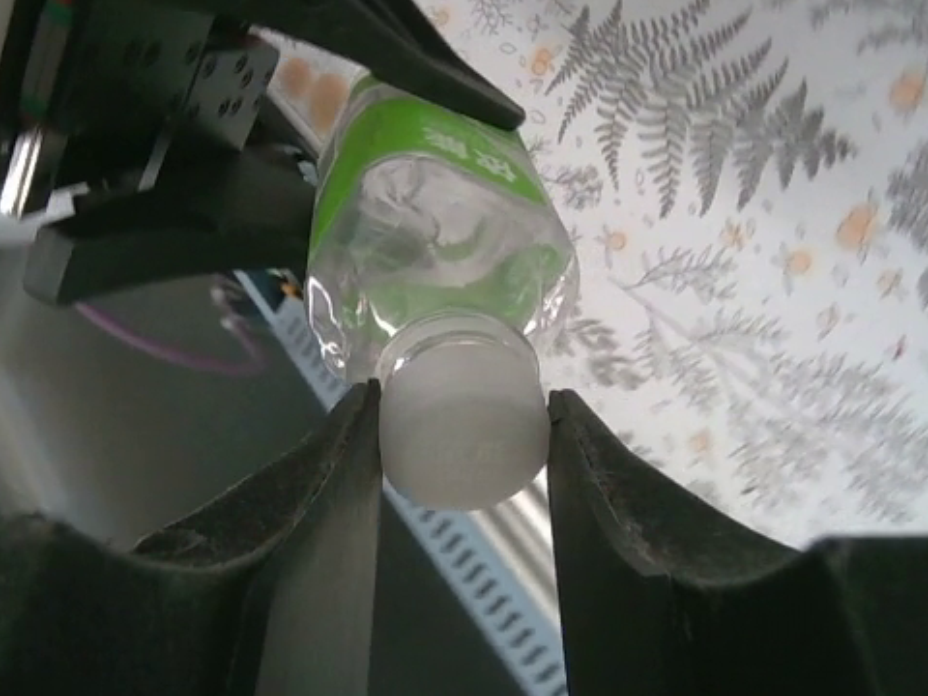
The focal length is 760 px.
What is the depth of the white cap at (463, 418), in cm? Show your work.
Physical size ~ 3.7 cm
Edges: (460, 315), (466, 510)
Size in pixels = sqrt((466 - 460)**2 + (510 - 315)**2) = 195 px
Depth = focal length * physical size / size in pixels = 760 * 3.7 / 195 = 14.4 cm
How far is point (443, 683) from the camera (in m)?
0.458
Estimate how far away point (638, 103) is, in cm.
37.9
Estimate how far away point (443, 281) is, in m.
0.165
